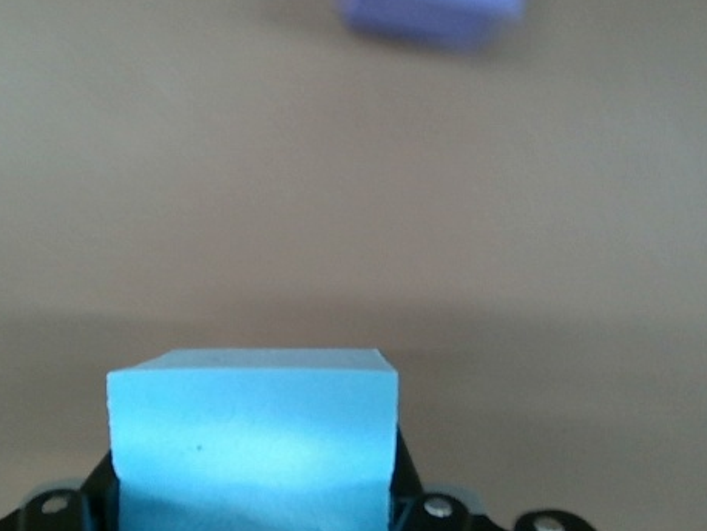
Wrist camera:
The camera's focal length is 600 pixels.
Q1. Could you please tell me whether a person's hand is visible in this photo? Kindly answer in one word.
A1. No

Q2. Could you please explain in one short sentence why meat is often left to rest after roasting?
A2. Resting lets the juices settle so the meat stays moist when it is cut.

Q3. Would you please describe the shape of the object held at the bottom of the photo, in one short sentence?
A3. It is shaped like a rectangular block with flat faces.

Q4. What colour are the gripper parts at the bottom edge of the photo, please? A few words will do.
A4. Mostly black

Q5. The point at (363, 519) nearer to the lens than the point at (578, 468)?
A5. yes

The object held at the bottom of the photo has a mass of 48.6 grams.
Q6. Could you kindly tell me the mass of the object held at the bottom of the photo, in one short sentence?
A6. Its mass is 48.6 grams.

